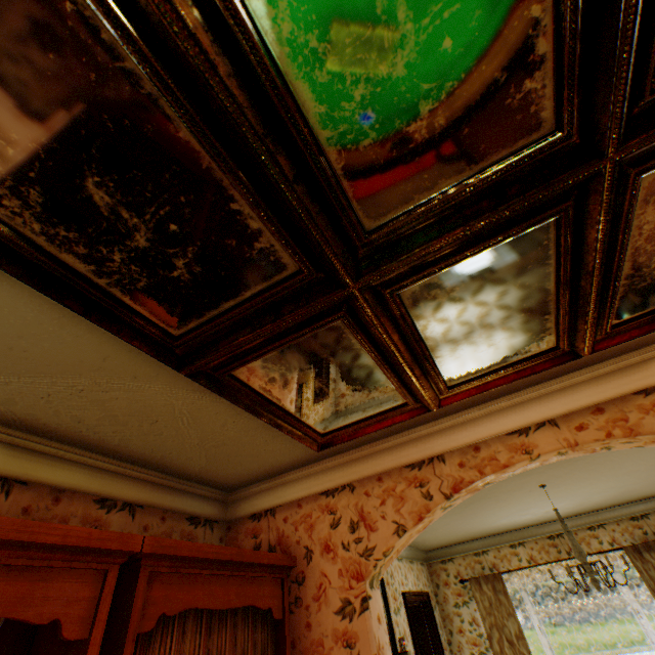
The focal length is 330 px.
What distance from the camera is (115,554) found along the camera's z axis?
1521 mm

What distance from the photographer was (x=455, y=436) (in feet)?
8.32

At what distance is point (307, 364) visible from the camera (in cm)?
185

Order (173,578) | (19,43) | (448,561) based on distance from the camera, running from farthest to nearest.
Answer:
(448,561) → (173,578) → (19,43)

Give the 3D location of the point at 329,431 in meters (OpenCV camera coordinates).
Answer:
(0.01, 0.79, 2.50)

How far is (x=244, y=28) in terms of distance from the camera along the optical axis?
0.79 m

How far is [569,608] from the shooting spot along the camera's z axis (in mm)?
6504

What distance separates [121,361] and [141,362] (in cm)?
9

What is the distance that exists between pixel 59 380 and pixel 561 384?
3122mm

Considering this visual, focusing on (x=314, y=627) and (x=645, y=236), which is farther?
(x=314, y=627)

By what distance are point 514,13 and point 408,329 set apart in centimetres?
118

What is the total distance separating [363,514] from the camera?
2592mm

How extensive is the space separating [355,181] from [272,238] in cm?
37

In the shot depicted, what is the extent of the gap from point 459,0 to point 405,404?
2.04 metres

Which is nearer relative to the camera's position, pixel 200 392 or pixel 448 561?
pixel 200 392

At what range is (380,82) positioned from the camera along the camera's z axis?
0.93 m

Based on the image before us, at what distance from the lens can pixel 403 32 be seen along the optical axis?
0.85 meters

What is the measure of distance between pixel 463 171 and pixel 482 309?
0.79 meters

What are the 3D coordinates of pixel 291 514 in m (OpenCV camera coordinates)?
(-0.32, 1.64, 2.88)

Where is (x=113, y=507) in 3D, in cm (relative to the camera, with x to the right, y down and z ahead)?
(-152, 127, 232)

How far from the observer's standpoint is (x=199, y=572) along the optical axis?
6.15ft

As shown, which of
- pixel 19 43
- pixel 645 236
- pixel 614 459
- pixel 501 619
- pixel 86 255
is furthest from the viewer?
pixel 501 619

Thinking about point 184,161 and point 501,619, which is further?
point 501,619
